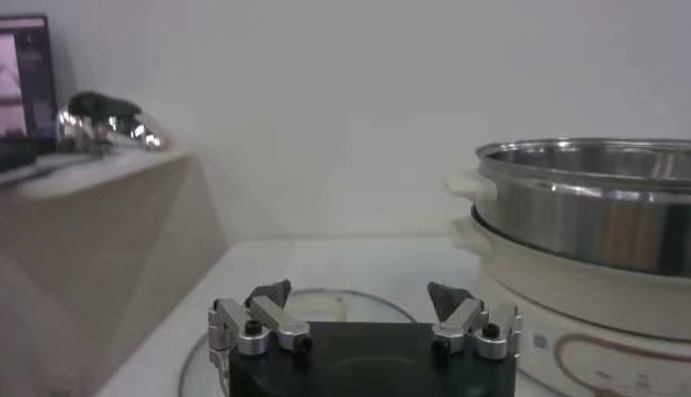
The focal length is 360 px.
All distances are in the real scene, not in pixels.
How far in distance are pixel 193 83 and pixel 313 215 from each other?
0.355 m

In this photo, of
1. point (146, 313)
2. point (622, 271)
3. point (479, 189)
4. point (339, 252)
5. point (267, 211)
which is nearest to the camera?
point (622, 271)

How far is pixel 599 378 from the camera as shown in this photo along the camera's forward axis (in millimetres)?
309

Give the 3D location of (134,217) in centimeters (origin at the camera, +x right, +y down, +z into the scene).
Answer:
(-47.3, 4.3, 80.7)

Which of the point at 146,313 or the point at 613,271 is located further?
the point at 146,313

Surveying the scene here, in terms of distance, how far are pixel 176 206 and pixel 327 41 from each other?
0.474 meters

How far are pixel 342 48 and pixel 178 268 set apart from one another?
1.988ft

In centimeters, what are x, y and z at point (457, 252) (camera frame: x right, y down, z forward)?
(20.7, 10.0, 66.1)

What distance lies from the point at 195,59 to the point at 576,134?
2.456 ft

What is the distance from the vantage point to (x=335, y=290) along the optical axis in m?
0.571

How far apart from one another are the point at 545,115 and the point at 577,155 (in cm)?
23.8

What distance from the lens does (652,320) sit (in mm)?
275

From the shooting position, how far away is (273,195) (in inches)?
30.14

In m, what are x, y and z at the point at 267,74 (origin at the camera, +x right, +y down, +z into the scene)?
(-0.152, -0.240, 0.699)

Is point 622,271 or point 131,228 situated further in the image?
point 131,228

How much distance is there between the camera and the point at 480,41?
65.7 cm

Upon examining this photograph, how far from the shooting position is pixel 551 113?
679 millimetres

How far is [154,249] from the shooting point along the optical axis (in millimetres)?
827

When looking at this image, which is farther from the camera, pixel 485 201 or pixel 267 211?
pixel 267 211

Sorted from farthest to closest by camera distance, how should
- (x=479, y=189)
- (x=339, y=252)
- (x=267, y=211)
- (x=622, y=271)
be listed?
(x=267, y=211), (x=339, y=252), (x=479, y=189), (x=622, y=271)

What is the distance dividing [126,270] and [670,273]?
0.964 metres

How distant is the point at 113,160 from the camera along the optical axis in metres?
0.581

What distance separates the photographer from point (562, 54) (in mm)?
651
